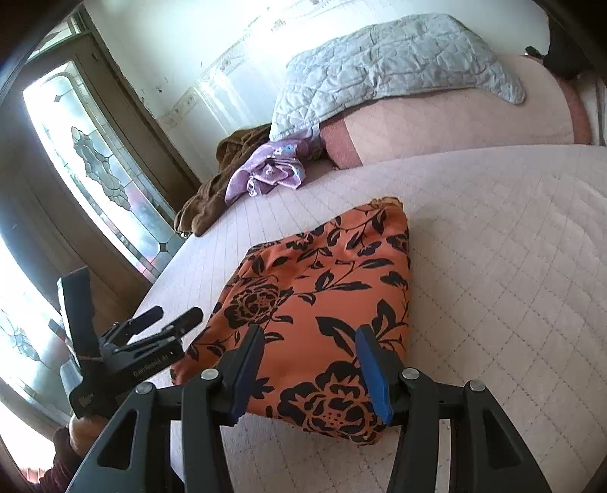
- Please report the distance between the lens and the garment at column 319, row 315. [centimeters]
= 19.4
- how far away is the surface at column 304, row 246 from the garment at column 319, row 315
[centimeters]
= 12.3
- the surface at column 276, row 299 further from lens than the surface at column 304, row 246
True or false?
= false
- The surface at column 376, row 440 and the surface at column 268, row 249: which of them is farther from the lens?
= surface at column 268, row 249
- Does the camera see the surface at column 334, row 382 from a shorter distance than the surface at column 462, row 343? True or false?
= true
